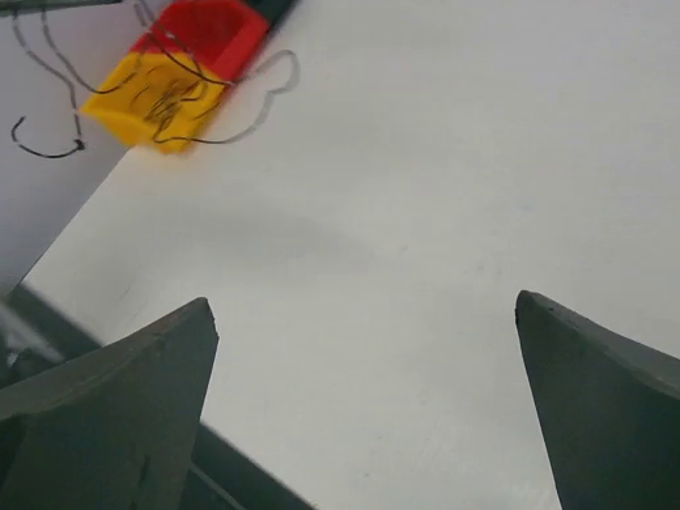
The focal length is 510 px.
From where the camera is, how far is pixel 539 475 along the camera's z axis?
0.34 m

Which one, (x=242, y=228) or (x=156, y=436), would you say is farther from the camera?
(x=242, y=228)

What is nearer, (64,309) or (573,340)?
(573,340)

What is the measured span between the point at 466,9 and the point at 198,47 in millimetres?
445

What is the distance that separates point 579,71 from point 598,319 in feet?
0.88

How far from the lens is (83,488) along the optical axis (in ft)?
0.27

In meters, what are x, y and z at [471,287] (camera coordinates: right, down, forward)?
(0.112, 0.027, 0.430)

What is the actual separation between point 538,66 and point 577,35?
5.4 cm

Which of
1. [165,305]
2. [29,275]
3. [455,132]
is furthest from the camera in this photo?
[29,275]

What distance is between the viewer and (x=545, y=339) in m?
0.12

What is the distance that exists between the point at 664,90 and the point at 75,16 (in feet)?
2.54

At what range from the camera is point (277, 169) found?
2.021 feet

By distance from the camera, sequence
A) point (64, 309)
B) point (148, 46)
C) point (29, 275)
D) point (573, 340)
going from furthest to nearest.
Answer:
point (148, 46) > point (29, 275) > point (64, 309) > point (573, 340)

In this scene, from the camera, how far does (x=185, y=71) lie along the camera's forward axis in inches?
28.74

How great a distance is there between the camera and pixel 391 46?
645 mm

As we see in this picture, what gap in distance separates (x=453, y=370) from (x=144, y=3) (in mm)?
757

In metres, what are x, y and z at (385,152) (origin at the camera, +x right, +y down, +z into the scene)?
(0.050, -0.112, 0.554)

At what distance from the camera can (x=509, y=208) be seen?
0.45 metres

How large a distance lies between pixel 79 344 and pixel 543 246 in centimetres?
52.5

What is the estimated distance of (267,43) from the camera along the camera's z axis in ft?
2.56

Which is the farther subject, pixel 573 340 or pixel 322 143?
pixel 322 143

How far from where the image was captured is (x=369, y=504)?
379mm

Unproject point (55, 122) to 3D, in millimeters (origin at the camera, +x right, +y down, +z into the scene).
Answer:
(-423, -198, 776)
